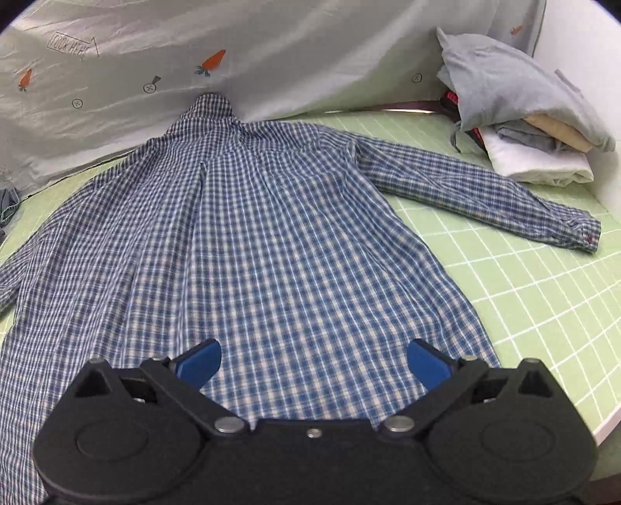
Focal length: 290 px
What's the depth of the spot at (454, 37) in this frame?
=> 386 millimetres
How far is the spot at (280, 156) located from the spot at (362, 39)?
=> 298 millimetres
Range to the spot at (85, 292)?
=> 243 millimetres
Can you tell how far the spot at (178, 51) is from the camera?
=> 373 millimetres
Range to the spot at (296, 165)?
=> 386 millimetres
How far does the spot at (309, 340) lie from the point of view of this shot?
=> 219 millimetres
